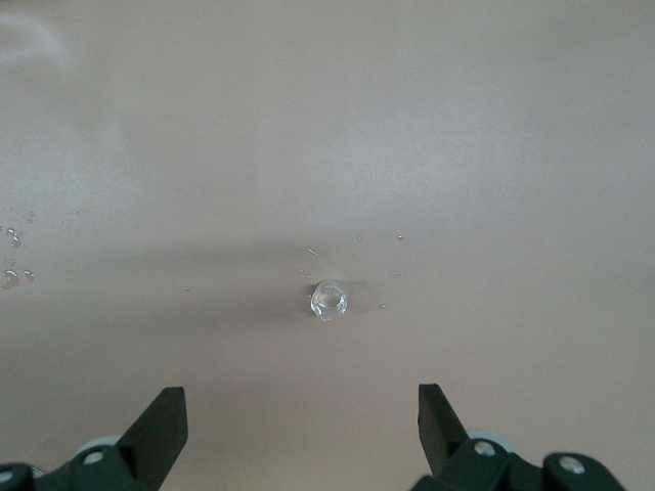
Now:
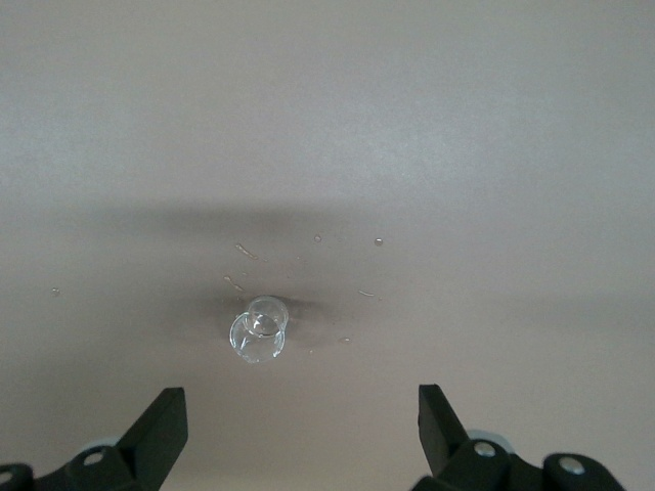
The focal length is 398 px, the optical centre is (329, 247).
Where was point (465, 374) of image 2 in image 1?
[470, 325]
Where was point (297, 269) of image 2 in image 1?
[350, 261]
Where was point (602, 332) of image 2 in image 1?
[563, 288]
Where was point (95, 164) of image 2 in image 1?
[214, 203]
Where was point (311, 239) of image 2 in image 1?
[358, 240]
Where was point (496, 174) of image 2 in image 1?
[477, 186]
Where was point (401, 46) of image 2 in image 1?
[406, 111]
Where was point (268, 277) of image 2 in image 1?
[331, 268]
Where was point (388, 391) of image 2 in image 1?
[418, 341]
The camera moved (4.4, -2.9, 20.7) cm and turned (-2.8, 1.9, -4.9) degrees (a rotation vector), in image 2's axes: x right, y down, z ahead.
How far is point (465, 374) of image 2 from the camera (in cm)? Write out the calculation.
Match in image 1: (470, 325)
Lens distortion: small
With the camera's turn undone = (470, 325) rotated by (2.8, -1.9, 4.9) degrees = (448, 315)
Parallax in y = 315 - 374 = -59 px
Pixels from centre = 315 - 247 = 68 px
Depth = (focal length × move down - pixels from centre × move ahead) / parallax = (398 × (-2.9) - 68 × 20.7) / (-59) = (-1154.2 - 1407.6) / (-59) = -2561.8 / (-59) = 43.4 cm
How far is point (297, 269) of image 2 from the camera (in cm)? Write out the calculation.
Match in image 1: (350, 261)
Lens distortion: small
With the camera's turn undone = (350, 261) rotated by (2.8, -1.9, 4.9) degrees = (336, 243)
Parallax in x = 336 - 297 = 39 px
Pixels from centre = 336 - 329 = 7 px
Depth = (focal length × move right - pixels from centre × move ahead) / parallax = (398 × 4.4 - 7 × 20.7) / 39 = (1751.2 - 144.9) / 39 = 1606.3 / 39 = 41.2 cm
